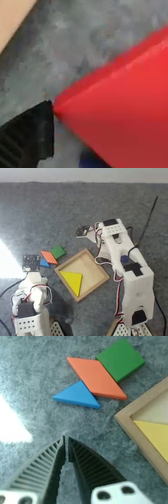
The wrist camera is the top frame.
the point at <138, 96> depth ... 121 mm
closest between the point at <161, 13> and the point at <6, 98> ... the point at <161, 13>
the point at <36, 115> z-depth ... 118 mm
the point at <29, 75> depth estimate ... 128 mm
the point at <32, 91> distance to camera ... 132 mm
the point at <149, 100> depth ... 121 mm
